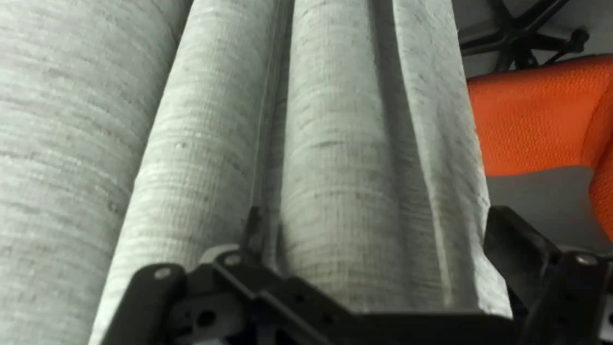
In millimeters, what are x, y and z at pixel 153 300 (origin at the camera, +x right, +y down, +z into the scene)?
(-37, 31, 97)

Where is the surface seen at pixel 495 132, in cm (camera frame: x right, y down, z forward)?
(57.4, -12.3, 122.8)

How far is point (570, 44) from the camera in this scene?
5.147 feet

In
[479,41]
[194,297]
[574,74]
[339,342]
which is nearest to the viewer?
[339,342]

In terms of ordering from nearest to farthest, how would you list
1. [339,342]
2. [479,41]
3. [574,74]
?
[339,342]
[574,74]
[479,41]

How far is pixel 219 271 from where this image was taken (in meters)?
0.11

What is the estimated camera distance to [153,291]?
0.10m

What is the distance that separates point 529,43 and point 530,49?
0.074ft

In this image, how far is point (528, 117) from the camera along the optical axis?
1.19 meters

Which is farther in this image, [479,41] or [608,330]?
[479,41]

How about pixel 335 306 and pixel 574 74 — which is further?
pixel 574 74

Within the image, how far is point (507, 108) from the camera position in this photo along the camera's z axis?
1175mm

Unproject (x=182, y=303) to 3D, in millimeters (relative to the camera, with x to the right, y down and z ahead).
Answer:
(-33, 35, 106)

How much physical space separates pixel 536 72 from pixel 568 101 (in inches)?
4.85

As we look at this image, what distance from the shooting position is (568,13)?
1539 mm

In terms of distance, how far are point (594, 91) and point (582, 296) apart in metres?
1.29

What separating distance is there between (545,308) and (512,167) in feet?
4.53

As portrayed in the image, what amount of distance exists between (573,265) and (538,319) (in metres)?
0.04

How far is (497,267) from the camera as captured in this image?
0.491ft

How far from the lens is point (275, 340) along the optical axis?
0.322 feet

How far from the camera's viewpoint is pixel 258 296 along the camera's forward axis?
0.309ft

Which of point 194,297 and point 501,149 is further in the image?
point 501,149
